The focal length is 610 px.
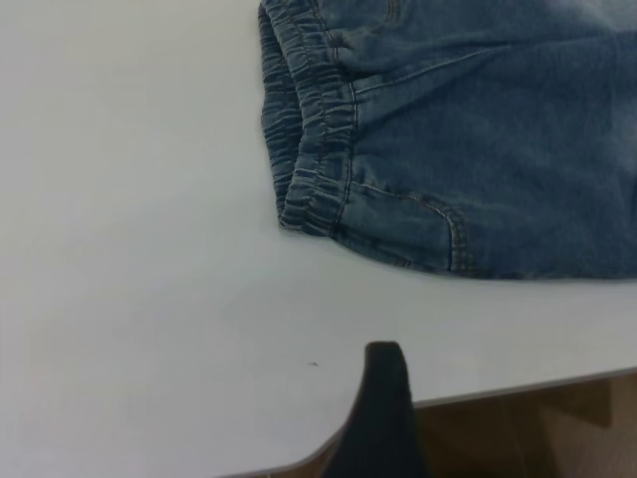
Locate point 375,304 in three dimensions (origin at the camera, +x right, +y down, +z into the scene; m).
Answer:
(0.035, 0.040, 0.418)

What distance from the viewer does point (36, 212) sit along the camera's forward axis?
1.512 ft

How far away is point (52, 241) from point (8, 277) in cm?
3.8

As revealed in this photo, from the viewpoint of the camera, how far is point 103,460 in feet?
1.207

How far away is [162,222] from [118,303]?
0.226 feet

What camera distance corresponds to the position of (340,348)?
40.2 cm

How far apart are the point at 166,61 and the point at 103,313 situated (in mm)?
236

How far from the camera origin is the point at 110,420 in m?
0.381

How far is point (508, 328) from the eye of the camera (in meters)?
0.406

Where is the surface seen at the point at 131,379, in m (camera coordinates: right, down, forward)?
(-0.124, 0.086, 0.395)

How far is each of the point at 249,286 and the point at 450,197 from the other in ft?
0.516

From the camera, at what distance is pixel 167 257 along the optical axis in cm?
44.1

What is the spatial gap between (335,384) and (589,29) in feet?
1.120

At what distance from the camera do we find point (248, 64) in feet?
1.737

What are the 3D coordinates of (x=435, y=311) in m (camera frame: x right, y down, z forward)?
(0.075, 0.044, 0.414)

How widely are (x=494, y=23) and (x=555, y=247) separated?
0.624 ft

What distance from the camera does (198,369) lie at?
0.397m

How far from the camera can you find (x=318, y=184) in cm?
44.2
